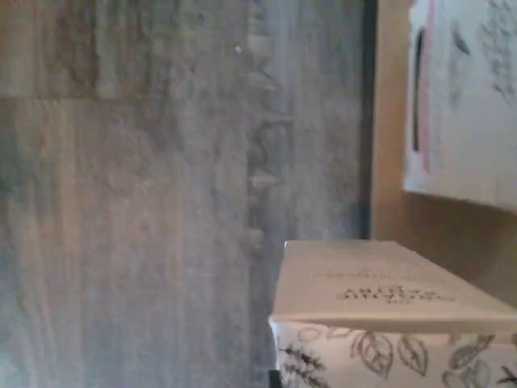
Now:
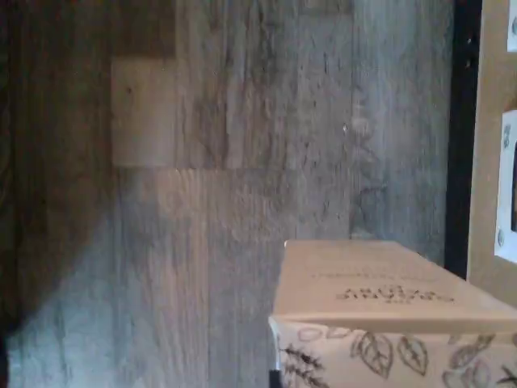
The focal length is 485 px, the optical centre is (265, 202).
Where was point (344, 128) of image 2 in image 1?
[237, 48]
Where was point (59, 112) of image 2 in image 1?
out of view
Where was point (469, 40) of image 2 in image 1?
out of view
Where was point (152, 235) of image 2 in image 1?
[10, 179]
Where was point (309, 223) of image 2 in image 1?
[199, 164]
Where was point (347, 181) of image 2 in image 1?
[243, 113]
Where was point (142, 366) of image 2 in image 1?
[5, 336]
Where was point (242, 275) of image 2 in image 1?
[120, 227]
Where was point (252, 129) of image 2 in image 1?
[127, 49]
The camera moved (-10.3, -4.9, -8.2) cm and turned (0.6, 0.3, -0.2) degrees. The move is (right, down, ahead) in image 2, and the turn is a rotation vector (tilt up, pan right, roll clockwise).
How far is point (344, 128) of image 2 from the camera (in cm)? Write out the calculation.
Match in image 1: (237, 48)
Lens distortion: small
Without the rotation = (237, 48) rotated by (-0.6, -0.3, 0.2) degrees = (235, 53)
Shift in x = 235 − 344 = -109 px
Pixels from centre = 235 − 265 = -30 px
Depth = (focal length × move right − pixels from centre × move ahead) / shift = (485 × (-10.3) − (-30) × (-8.2)) / (-109) = (-4995.5 − 246) / (-109) = -5241.5 / (-109) = 48.1 cm
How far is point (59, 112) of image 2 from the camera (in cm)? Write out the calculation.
Match in image 1: out of view, so can't triangulate
Estimated depth ≈ 48.8 cm
